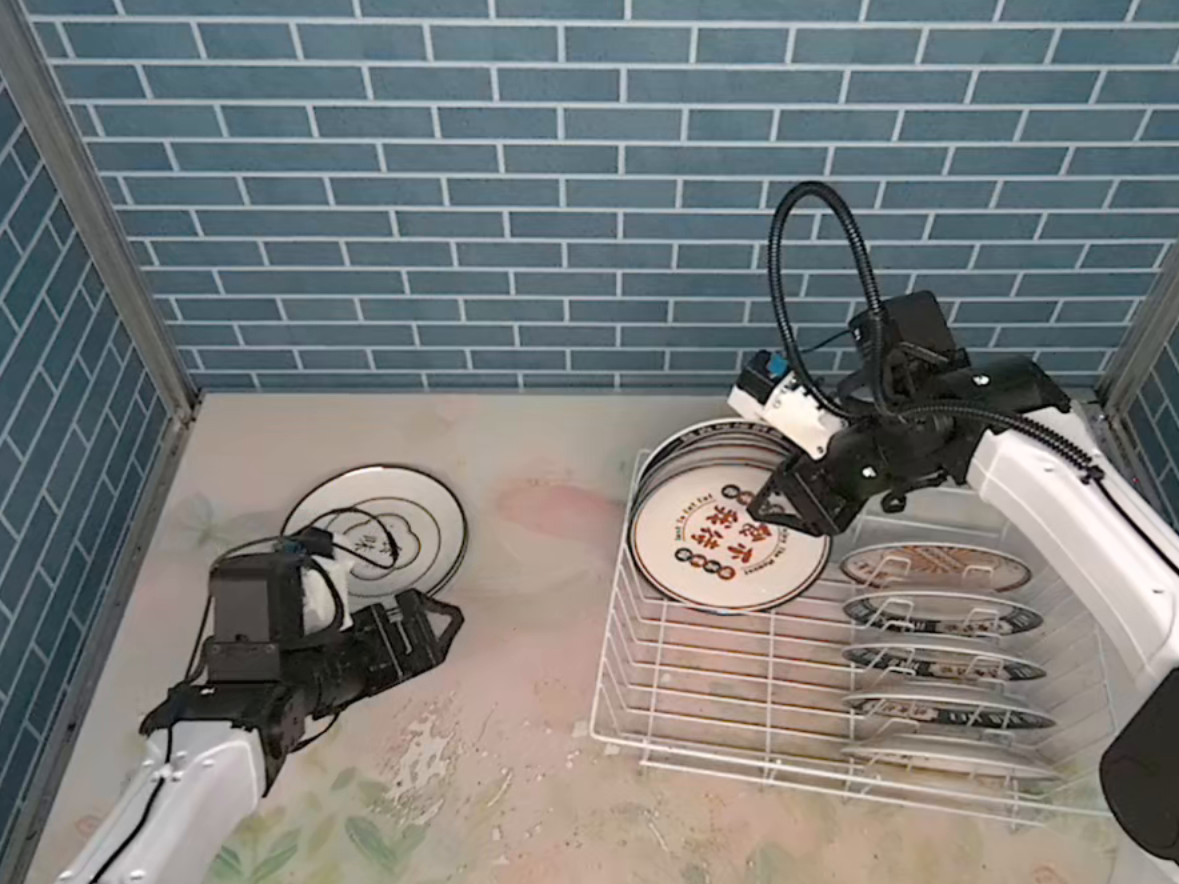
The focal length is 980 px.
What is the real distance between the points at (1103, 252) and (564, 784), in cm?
83.6
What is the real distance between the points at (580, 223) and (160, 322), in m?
0.521
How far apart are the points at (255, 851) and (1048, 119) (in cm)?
103.3
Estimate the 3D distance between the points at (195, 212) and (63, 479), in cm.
31.6
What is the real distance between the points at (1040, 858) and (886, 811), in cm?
13.9
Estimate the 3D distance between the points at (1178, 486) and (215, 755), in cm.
108.6
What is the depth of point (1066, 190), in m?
1.052
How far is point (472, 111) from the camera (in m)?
0.980
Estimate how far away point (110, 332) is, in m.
1.121
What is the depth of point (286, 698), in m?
0.656
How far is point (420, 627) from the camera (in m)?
0.775
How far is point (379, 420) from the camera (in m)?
1.224
